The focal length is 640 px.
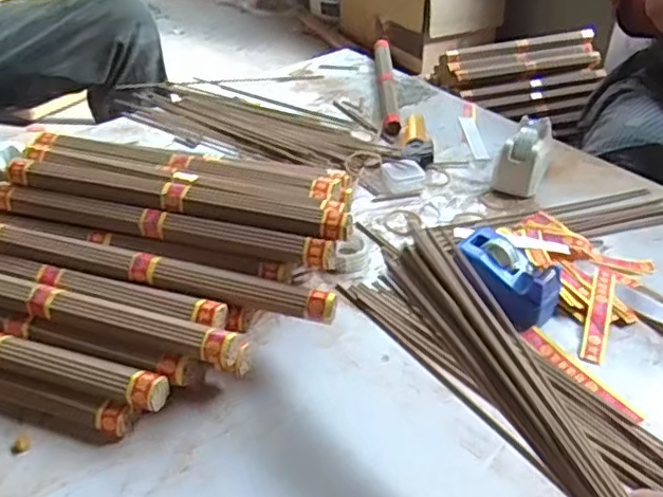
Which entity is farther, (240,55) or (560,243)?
(240,55)

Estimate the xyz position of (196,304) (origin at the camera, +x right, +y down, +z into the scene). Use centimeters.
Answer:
(-10.9, 4.5, 52.5)

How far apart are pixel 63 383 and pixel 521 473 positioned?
13.83 inches

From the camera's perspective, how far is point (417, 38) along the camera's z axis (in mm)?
1983

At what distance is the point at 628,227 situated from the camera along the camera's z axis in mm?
712

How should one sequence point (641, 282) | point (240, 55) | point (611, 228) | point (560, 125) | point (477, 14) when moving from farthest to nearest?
point (240, 55) → point (477, 14) → point (560, 125) → point (611, 228) → point (641, 282)

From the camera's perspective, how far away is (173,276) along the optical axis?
1.786 feet

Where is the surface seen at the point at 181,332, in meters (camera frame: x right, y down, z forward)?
(-0.116, 0.065, 0.505)

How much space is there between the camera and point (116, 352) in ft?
1.66

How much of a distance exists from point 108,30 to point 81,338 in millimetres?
727

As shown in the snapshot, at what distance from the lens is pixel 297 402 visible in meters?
0.52

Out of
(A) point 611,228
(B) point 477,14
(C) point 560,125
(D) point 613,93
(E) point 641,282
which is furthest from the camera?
(B) point 477,14

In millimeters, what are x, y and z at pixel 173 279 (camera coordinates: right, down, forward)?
(-131, 26, 544)

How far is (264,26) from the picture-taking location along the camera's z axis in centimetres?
239.9

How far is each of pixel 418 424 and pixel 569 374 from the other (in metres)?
0.14

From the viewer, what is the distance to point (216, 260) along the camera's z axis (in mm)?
549

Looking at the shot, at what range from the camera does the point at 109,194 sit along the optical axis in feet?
1.89

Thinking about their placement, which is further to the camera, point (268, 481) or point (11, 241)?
point (11, 241)

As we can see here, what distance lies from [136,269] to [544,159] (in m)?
0.49

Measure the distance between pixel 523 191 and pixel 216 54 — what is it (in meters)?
1.76

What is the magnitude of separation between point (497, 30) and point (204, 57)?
0.99 metres

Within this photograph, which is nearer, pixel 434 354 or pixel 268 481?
pixel 268 481

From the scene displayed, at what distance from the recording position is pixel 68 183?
1.925 ft
